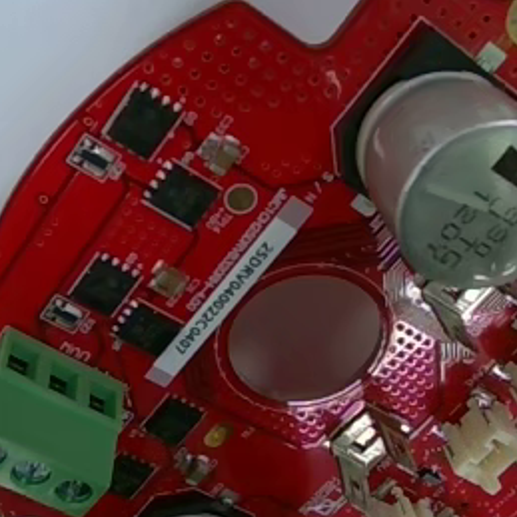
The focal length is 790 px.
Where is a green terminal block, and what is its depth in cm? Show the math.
Position in the image: (32, 420)
Endpoints: (12, 488), (74, 361)
Span in pixels = sqrt((74 - 12)^2 + (488 - 361)^2) = 141 px
Real span ≈ 1.7 cm
Distance from the camera = focal length * real span / span in pixels = 790 * 1.7 / 141 = 9.5 cm
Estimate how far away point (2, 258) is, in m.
0.096
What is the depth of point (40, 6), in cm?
9.0
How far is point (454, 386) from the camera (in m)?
0.111
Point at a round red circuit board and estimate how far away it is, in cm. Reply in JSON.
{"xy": [262, 126], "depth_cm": 9.6}
